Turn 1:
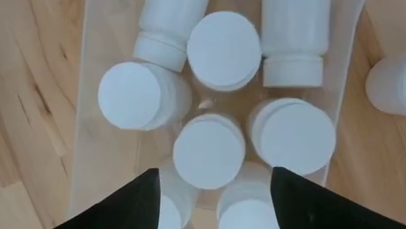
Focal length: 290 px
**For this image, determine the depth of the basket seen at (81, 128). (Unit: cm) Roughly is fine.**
23

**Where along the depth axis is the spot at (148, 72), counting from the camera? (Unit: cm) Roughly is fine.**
15

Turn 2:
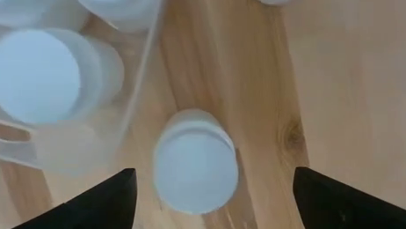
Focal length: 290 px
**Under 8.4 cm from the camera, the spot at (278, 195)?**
no

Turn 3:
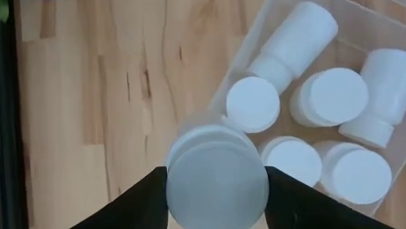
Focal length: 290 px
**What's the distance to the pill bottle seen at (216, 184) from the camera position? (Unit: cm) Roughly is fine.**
10

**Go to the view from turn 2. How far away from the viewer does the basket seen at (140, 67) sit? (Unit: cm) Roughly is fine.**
18

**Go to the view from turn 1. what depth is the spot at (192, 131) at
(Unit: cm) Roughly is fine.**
14

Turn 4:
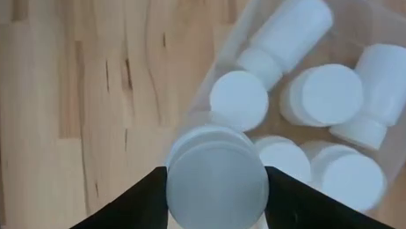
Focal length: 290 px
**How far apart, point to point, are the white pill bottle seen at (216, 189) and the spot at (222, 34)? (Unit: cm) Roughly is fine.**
19

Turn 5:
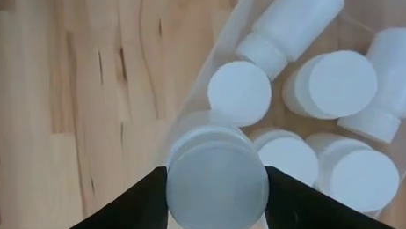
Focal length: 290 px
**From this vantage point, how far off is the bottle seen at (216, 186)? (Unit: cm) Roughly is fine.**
10

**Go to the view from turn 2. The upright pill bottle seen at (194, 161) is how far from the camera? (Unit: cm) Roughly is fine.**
12

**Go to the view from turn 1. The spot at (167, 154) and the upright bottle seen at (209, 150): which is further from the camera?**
spot at (167, 154)

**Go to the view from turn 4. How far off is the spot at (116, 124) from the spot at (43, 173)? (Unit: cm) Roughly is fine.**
9

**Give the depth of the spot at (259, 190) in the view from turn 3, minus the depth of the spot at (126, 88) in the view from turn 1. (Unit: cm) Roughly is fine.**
-5

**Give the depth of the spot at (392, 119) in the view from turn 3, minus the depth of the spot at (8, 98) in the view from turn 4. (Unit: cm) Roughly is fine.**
-6

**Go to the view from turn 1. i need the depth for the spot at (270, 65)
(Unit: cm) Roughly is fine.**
18

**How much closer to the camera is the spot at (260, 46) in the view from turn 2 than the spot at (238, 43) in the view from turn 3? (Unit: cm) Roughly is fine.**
9

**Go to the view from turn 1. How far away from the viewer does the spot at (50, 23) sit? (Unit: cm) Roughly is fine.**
23

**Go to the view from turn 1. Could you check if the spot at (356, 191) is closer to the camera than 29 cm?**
yes

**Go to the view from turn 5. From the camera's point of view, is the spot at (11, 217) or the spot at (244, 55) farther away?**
spot at (11, 217)

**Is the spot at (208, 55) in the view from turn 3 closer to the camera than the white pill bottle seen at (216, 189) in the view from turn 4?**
no

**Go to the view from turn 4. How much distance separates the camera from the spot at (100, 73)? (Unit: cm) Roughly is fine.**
27

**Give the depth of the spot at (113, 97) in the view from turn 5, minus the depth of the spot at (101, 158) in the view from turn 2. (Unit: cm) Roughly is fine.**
6

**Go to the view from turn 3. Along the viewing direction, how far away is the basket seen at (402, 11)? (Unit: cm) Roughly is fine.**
26

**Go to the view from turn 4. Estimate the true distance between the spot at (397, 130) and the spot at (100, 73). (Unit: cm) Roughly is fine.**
26

